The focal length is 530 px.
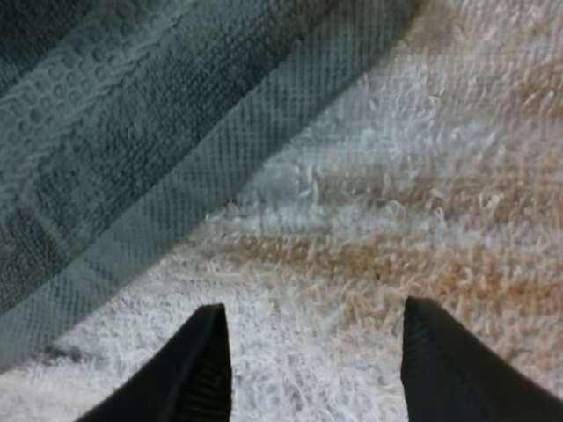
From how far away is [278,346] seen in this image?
17.8 cm

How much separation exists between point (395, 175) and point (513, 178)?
0.034m

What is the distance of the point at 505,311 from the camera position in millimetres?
162

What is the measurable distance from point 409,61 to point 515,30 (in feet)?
0.102

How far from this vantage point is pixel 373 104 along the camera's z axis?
169 mm

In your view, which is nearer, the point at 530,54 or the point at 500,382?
the point at 500,382

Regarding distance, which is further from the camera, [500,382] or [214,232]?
[214,232]

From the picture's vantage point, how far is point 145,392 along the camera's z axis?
0.270 feet

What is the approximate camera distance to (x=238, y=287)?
181 mm

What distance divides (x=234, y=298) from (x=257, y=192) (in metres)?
0.037

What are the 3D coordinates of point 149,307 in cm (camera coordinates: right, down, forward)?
(-4.9, 3.1, 19.2)

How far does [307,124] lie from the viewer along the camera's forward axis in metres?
0.172

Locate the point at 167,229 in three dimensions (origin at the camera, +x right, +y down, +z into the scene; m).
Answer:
(-0.041, 0.003, 0.183)

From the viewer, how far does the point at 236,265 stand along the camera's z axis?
0.181 meters

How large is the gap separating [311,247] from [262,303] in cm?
2.5

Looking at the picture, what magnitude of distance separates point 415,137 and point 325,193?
0.108 feet

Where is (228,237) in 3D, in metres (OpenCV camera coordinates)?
(-0.020, 0.006, 0.181)

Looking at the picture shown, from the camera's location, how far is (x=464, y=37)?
0.528 ft

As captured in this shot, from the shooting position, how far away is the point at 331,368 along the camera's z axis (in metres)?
0.175

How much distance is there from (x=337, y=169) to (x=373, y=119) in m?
0.019
